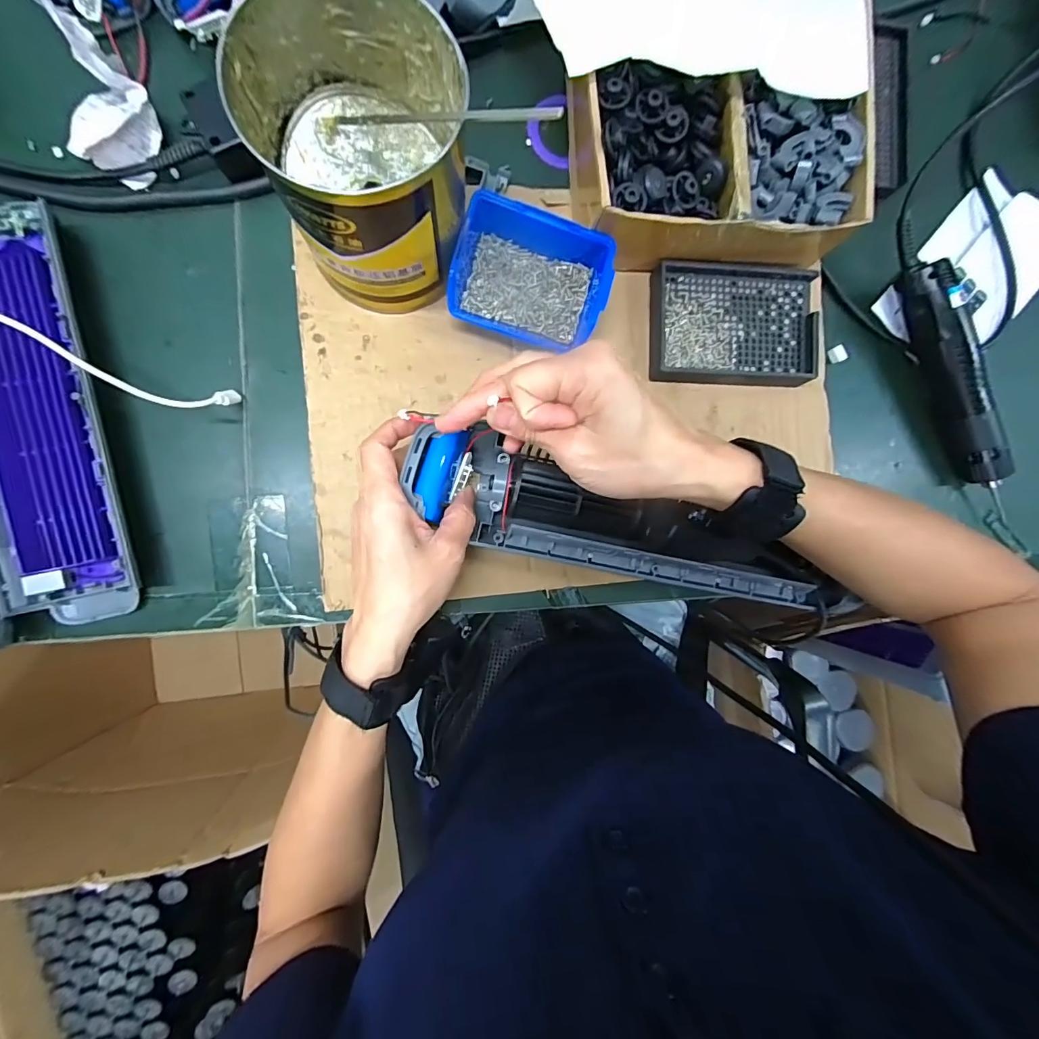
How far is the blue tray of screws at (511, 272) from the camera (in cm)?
33.5
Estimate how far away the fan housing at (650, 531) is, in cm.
30.5
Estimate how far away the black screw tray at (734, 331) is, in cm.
37.1
